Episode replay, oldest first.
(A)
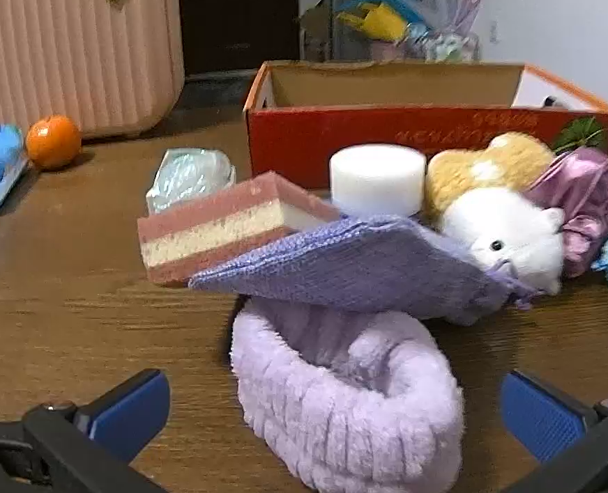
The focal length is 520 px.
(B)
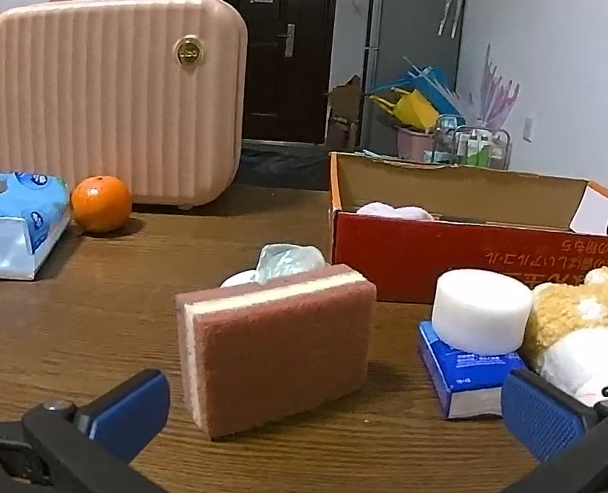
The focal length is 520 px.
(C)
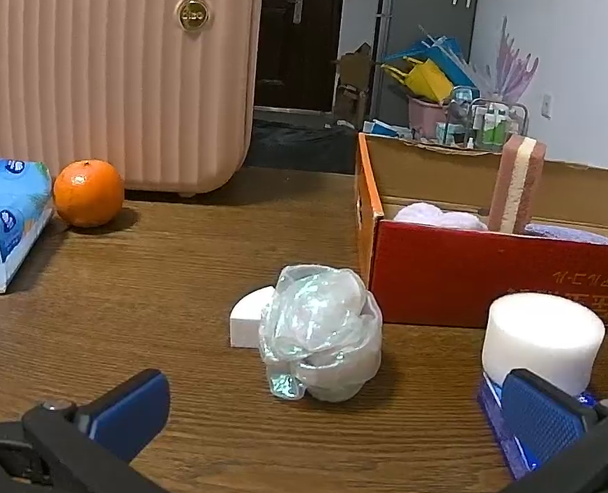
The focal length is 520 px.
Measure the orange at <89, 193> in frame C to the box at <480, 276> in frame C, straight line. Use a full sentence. The distance of the orange at <89, 193> in frame C from the box at <480, 276> in frame C is about 31.4 centimeters.
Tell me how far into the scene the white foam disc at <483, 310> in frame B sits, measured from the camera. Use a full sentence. The camera is separated from the white foam disc at <483, 310> in frame B by 29.0 centimeters.
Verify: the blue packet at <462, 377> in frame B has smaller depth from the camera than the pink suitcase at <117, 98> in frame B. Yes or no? Yes.
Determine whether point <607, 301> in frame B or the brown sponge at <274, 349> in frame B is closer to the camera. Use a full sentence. Looking at point <607, 301> in frame B and the brown sponge at <274, 349> in frame B, what sits nearer the lens is the brown sponge at <274, 349> in frame B.
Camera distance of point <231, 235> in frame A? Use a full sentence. The estimated depth of point <231, 235> in frame A from the camera is 21.3 centimeters.
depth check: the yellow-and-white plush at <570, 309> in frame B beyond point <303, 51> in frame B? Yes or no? No.
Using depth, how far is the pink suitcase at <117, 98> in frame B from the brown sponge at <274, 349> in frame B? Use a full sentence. The pink suitcase at <117, 98> in frame B and the brown sponge at <274, 349> in frame B sit about 39.5 centimeters from each other.
